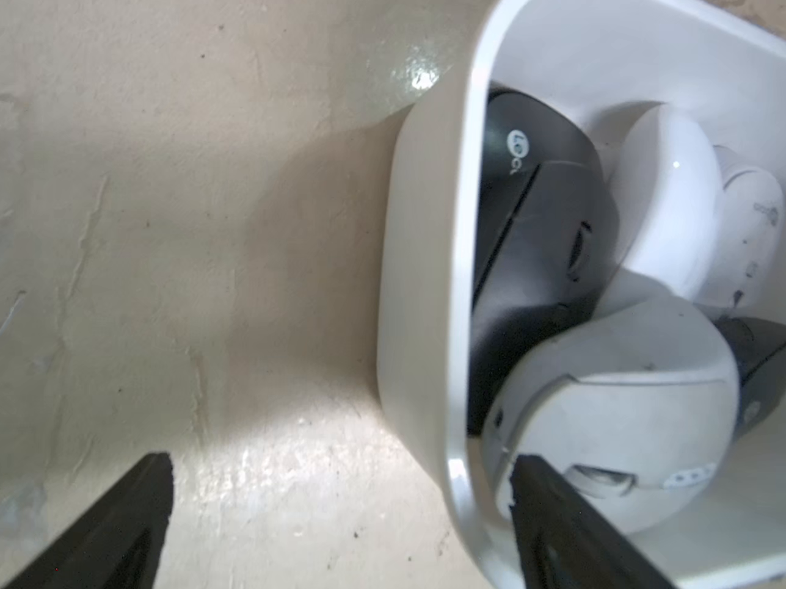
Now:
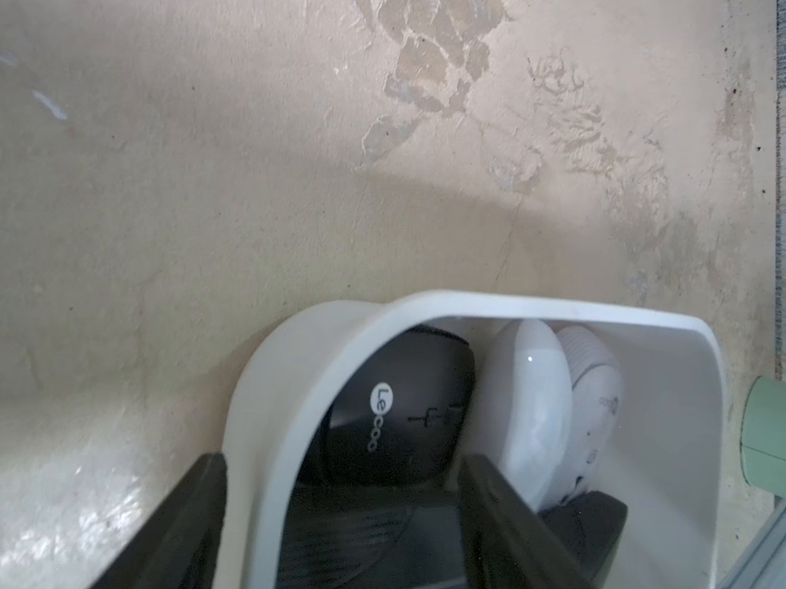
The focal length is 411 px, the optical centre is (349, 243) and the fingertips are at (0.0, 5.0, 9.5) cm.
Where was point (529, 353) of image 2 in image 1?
[674, 135]
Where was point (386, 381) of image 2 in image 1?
[520, 130]
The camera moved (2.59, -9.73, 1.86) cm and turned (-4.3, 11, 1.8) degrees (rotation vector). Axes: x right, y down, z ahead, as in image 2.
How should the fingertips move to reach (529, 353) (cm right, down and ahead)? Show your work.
Match in image 1: (674, 135)
Lens distortion: small
Corrected for the turn = (674, 135) rotated by (4.3, -11, -1.8) degrees = (563, 108)
Shift in y = 108 − 353 = -245 px
Pixels from centre = 108 − 243 = -135 px
Depth = (focal length × move down − pixels from centre × move ahead) ÷ shift = (411 × (-9.73) − (-135) × 1.86) ÷ (-245) = (-3999.03 − (-251.1)) ÷ (-245) = -3747.93 ÷ (-245) = 15.3 cm
Right of the camera ≈ 6.7 cm
Down from the camera ≈ 3.9 cm
From the fingertips = (right, down, depth) − fingertips = (6.7, 3.9, 15.3) − (0.0, 5.0, 9.5) = (6.7, -1.1, 5.8) cm
Between the fingers? no
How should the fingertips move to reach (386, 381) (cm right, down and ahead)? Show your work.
Match in image 1: (520, 130)
Lens distortion: small
Corrected for the turn = (520, 130) rotated by (4.3, -11, -1.8) degrees = (432, 100)
Shift in y = 100 − 381 = -281 px
Pixels from centre = 100 − 243 = -143 px
Depth = (focal length × move down − pixels from centre × move ahead) ÷ shift = (411 × (-9.73) − (-143) × 1.86) ÷ (-281) = (-3999.03 − (-265.98)) ÷ (-281) = -3733.05 ÷ (-281) = 13.3 cm
Right of the camera ≈ 1.2 cm
Down from the camera ≈ 4.2 cm
From the fingertips = (right, down, depth) − fingertips = (1.2, 4.2, 13.3) − (0.0, 5.0, 9.5) = (1.2, -0.8, 3.8) cm
Between the fingers? no
